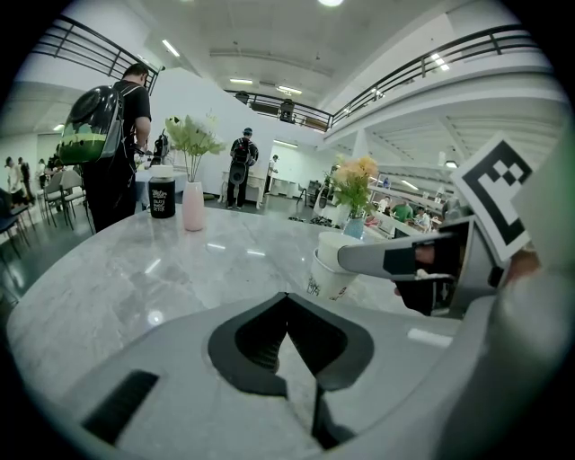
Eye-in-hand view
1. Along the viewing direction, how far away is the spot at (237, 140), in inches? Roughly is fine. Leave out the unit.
92
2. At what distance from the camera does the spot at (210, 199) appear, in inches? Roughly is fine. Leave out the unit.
118
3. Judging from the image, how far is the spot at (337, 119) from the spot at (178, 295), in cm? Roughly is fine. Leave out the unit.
550
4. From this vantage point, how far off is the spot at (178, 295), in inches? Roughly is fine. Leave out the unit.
6
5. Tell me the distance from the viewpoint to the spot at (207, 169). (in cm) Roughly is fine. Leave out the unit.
278
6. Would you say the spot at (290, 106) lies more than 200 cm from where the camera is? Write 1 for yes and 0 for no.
1
